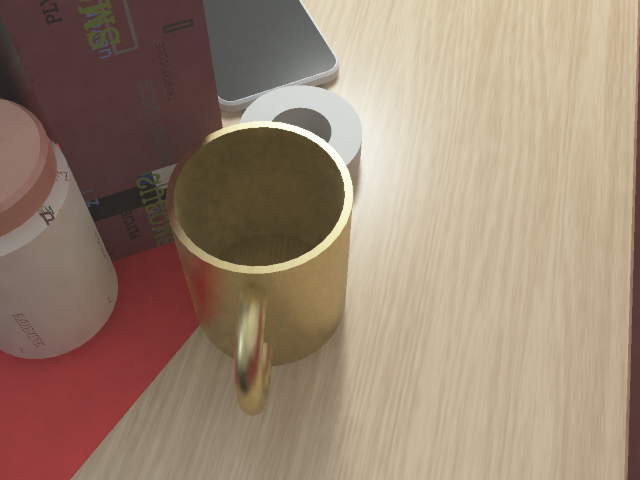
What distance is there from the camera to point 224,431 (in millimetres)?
321

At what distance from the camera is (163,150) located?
12.39 inches

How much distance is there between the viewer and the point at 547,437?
1.052ft

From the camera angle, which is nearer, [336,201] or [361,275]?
[336,201]

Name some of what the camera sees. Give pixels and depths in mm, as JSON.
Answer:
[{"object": "mug", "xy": [263, 221], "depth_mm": 360}]

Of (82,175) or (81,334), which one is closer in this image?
(82,175)

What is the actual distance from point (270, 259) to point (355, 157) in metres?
0.067

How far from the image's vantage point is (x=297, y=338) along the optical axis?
31.9 centimetres

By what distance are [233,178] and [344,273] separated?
2.49 inches

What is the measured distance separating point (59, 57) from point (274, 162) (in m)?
0.099

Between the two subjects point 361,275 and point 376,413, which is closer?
point 376,413

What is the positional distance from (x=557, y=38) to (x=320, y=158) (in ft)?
0.719

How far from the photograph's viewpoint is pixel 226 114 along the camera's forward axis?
1.364 ft

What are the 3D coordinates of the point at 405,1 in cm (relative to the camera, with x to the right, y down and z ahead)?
(5.2, -14.6, 46.5)

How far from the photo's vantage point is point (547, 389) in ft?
1.090

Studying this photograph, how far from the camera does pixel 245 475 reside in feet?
1.023

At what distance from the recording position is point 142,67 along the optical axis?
0.275m

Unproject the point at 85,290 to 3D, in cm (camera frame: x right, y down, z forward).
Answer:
(-9.7, 2.1, 31.3)
